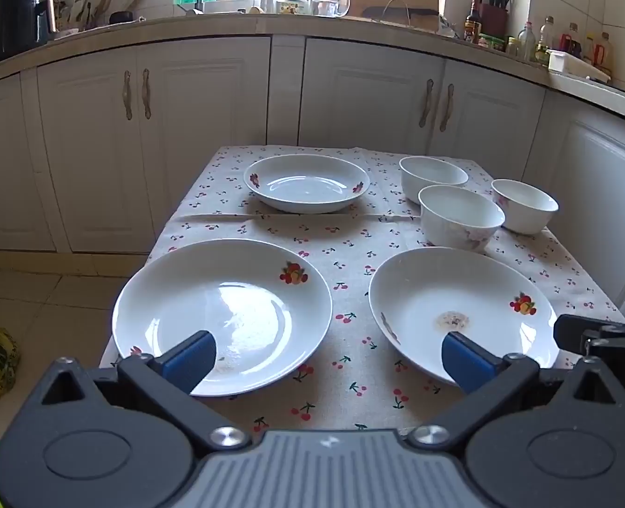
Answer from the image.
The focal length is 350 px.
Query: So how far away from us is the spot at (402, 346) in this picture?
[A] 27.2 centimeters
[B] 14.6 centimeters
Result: [A] 27.2 centimeters
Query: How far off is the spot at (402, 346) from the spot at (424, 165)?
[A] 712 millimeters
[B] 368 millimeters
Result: [B] 368 millimeters
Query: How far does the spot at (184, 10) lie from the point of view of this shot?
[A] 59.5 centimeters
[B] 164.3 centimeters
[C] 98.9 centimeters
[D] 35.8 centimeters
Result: [C] 98.9 centimeters
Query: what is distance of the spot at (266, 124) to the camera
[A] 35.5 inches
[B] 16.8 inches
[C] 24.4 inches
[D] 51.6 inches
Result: [A] 35.5 inches
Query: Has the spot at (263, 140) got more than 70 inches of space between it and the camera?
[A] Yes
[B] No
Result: [B] No
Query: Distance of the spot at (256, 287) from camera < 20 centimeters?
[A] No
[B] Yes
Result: [A] No
